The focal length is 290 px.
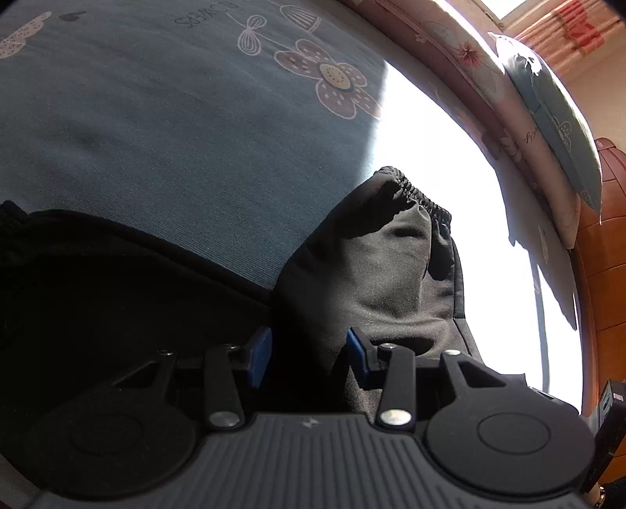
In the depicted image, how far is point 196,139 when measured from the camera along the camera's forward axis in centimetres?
20.0

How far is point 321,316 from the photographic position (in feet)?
0.61

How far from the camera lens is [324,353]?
169 mm

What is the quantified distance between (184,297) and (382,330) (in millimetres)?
137

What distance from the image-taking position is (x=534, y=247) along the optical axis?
0.58 m

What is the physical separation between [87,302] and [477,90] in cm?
95.5

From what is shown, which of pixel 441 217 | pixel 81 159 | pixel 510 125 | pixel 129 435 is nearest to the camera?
pixel 129 435

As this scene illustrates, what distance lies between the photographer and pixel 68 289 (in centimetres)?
11.9

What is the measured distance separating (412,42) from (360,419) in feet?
2.87

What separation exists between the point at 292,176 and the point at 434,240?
0.16 m

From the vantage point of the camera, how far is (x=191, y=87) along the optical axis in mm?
213

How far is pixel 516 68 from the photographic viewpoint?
535mm

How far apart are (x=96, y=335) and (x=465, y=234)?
429 mm

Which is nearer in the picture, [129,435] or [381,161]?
[129,435]

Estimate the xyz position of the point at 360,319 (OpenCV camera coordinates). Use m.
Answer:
(0.036, 0.040, 0.203)

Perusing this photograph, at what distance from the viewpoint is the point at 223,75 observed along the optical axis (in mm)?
237

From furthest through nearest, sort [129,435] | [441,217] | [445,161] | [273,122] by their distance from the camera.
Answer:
1. [445,161]
2. [441,217]
3. [273,122]
4. [129,435]

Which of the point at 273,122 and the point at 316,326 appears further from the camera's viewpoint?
the point at 273,122

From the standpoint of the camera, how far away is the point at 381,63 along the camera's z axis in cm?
45.7

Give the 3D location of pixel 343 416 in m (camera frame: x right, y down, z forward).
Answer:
(0.008, 0.036, 0.063)

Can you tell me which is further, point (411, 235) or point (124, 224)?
point (411, 235)

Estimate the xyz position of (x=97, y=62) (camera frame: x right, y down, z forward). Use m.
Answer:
(-0.200, -0.190, 0.169)

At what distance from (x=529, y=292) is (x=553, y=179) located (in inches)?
23.32
